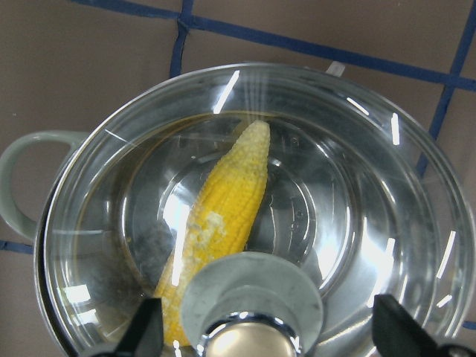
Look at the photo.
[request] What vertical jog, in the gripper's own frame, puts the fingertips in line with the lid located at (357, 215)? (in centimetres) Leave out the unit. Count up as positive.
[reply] +2.1
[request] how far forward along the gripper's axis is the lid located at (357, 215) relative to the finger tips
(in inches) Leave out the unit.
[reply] 4.0
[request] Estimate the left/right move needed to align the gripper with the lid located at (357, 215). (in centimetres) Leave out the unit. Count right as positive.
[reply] +7.6
